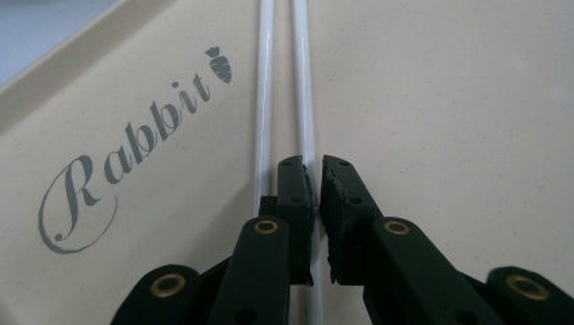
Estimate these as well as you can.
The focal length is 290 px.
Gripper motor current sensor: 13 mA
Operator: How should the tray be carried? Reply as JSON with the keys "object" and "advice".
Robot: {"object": "tray", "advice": "Hold it by opposite edges and keep it level so nothing rolls off."}
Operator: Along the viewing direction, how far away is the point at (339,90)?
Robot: 0.132 m
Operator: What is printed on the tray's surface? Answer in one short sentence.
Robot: The word "Rabbit" is printed in grey decorative lettering with a small carrot at the end.
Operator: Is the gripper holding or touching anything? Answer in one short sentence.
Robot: Its jaws are around or just above the right-hand white rod, but it isn't clear whether they are gripping it.
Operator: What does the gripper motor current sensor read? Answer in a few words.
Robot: 13 mA
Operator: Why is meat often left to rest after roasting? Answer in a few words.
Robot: So it keeps its juices
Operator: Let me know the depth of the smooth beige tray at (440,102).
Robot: 0.131 m
